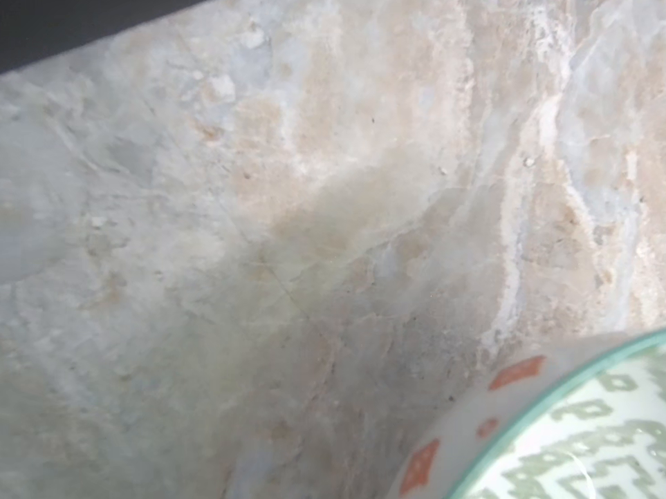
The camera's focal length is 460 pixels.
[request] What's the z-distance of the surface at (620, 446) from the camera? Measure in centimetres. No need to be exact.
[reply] From the lens, the surface at (620, 446) is about 11 centimetres away.
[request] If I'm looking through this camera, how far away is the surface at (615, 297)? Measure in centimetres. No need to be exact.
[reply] The camera is separated from the surface at (615, 297) by 16 centimetres.
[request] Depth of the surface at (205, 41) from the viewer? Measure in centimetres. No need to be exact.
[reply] The surface at (205, 41) sits 13 centimetres from the camera.
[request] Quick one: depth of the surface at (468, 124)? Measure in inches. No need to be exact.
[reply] Along the camera's viewing axis, the surface at (468, 124) is 6 inches out.
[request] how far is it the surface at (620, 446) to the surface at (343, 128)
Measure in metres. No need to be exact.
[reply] The vector from the surface at (620, 446) to the surface at (343, 128) has a length of 0.11 metres.
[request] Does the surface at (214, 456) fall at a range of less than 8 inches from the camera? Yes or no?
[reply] yes
